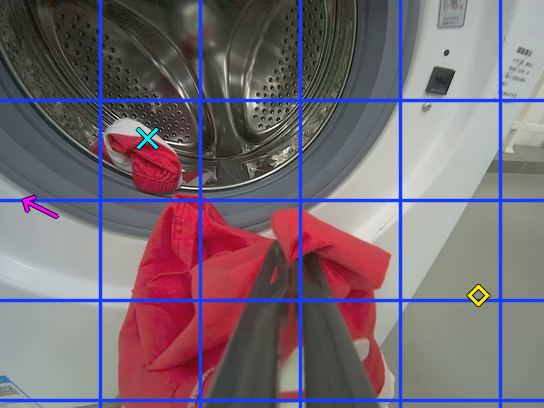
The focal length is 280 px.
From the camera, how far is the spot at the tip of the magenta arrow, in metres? 0.221
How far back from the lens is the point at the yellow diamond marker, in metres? 0.622
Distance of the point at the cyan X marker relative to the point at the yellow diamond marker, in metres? 0.772
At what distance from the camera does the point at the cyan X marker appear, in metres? 0.280
